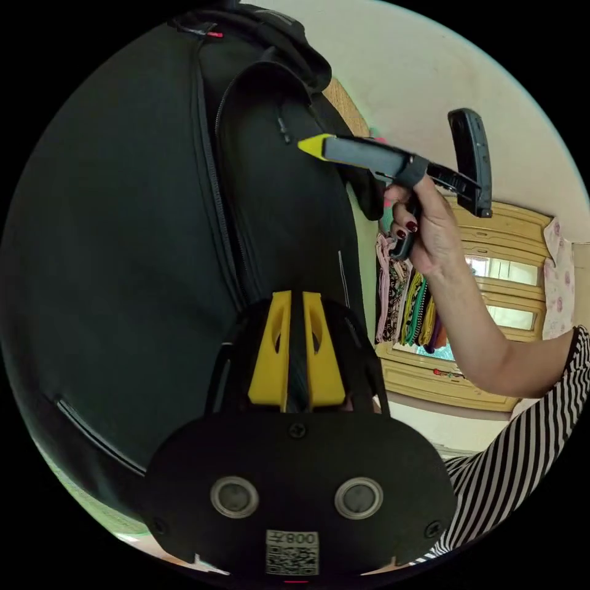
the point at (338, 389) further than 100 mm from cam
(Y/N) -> N.
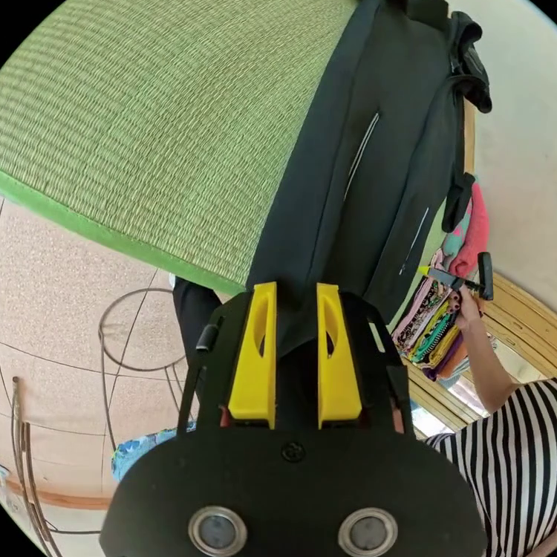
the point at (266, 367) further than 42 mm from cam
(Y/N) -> Y.
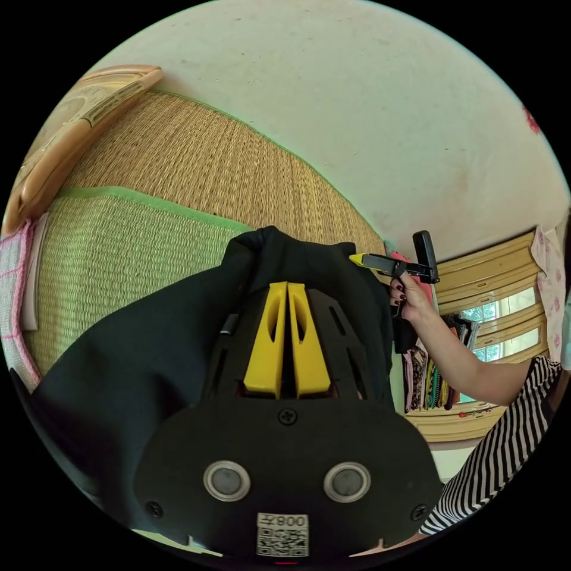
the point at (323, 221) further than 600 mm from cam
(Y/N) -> N.
